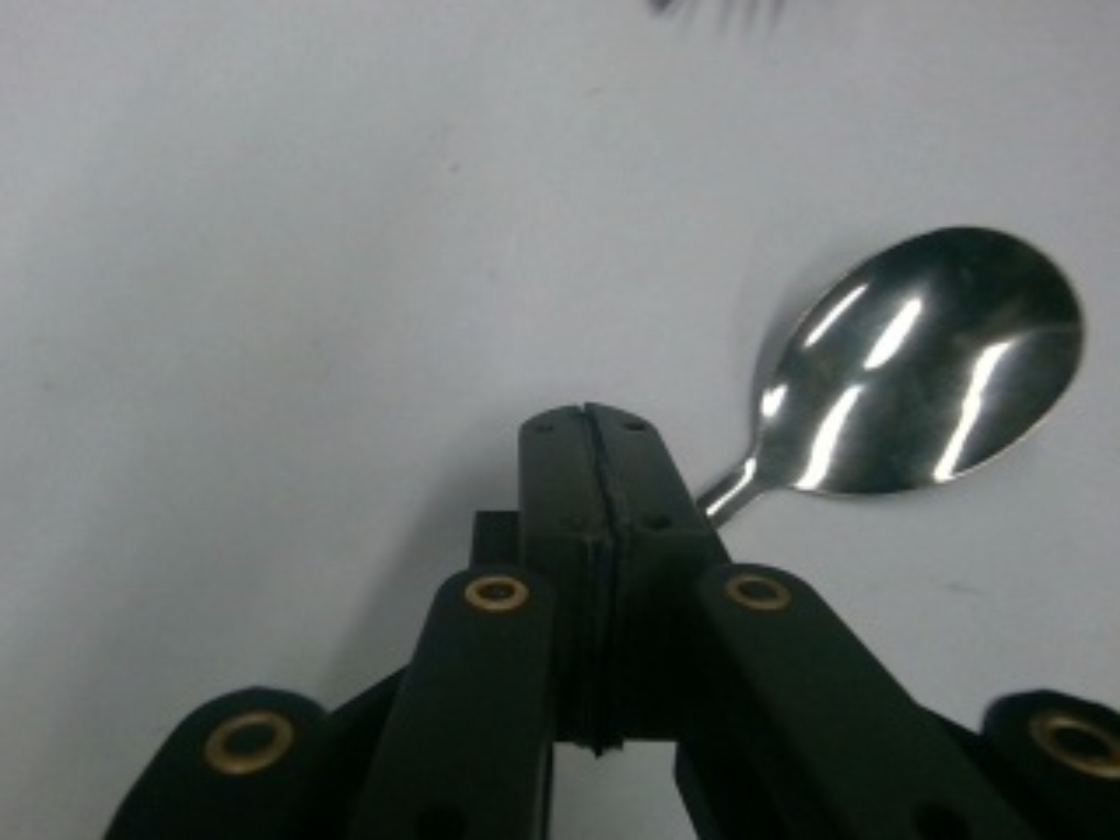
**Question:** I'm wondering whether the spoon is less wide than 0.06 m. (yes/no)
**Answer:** yes

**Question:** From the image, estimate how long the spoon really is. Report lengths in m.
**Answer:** 0.055 m

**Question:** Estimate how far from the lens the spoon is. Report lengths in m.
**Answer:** 0.119 m

